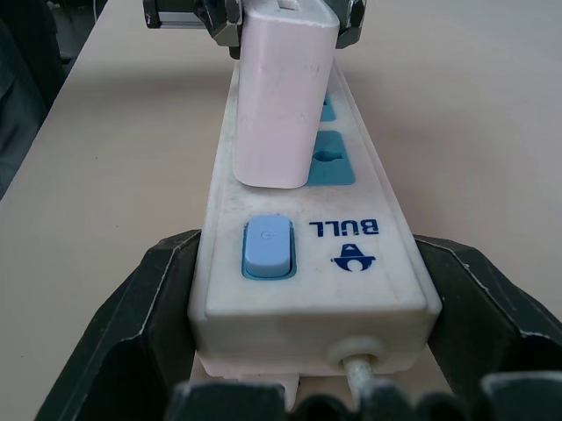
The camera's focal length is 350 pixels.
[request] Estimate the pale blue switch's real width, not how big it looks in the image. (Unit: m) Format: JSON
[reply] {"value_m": 0.010}
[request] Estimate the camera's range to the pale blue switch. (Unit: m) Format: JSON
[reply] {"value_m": 0.083}
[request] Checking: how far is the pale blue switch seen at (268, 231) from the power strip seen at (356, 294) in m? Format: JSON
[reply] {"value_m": 0.025}
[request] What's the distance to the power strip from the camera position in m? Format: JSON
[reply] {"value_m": 0.073}
